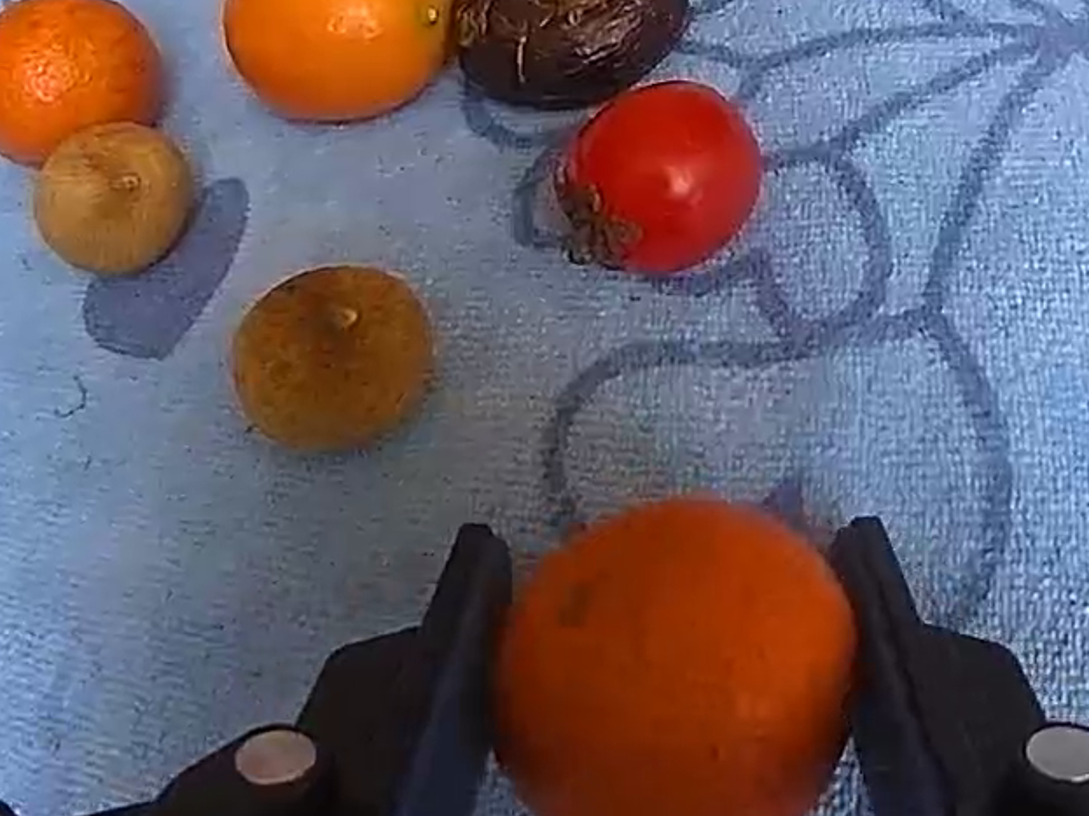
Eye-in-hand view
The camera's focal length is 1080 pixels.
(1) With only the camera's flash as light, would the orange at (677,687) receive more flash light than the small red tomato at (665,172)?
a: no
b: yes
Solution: b: yes
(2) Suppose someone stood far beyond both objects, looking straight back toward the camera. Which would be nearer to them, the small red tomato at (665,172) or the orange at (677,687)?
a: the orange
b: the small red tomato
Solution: b: the small red tomato
